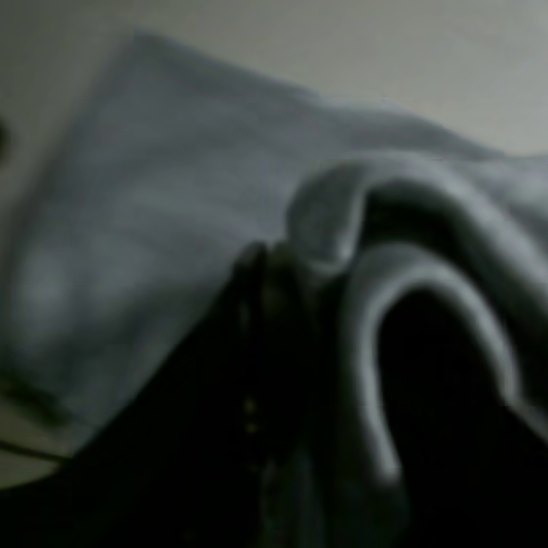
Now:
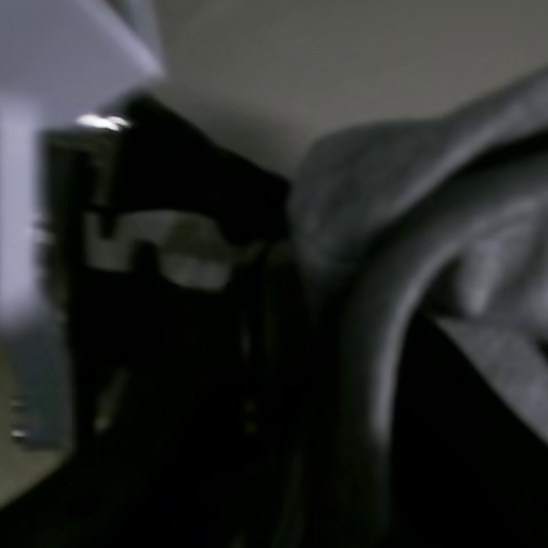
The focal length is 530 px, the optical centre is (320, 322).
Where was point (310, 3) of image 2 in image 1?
out of view
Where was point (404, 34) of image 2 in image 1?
out of view
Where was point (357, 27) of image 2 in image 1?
out of view
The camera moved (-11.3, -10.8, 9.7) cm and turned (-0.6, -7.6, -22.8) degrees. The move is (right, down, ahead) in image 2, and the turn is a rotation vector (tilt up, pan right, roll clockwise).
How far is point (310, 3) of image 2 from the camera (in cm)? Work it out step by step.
Match in image 1: out of view, so can't triangulate
Depth by eye ≈ 22.0 cm
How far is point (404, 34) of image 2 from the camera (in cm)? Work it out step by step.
Match in image 1: out of view, so can't triangulate
Depth by eye ≈ 20.8 cm
